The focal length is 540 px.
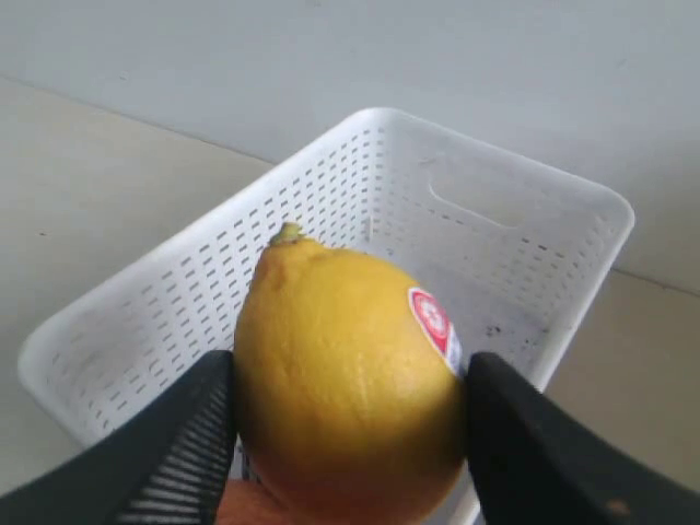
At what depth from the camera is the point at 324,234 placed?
1.002 ft

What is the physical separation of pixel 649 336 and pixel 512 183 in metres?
0.121

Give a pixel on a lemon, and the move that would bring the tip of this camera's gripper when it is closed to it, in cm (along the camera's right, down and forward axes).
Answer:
(351, 383), offset (-0.1, -0.9, -2.7)

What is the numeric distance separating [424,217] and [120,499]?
26.2 cm

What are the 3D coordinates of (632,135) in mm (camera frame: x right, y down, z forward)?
(147, -54, 280)

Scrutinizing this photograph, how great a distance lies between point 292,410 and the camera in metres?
0.094

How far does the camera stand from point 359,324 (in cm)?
9.8

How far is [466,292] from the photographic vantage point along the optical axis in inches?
12.30

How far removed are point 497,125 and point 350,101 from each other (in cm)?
9.2

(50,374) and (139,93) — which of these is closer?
(50,374)

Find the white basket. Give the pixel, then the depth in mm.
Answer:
[458,218], 299 mm

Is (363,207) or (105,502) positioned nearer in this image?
(105,502)

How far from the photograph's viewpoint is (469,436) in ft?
0.270

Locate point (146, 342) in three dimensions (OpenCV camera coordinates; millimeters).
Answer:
(-83, 42, 223)

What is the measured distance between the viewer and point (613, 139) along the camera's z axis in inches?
11.27

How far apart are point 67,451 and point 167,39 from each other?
10.49 inches

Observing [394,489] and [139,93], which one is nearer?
[394,489]

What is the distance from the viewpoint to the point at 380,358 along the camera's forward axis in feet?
0.313

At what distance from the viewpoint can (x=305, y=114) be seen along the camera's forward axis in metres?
0.362
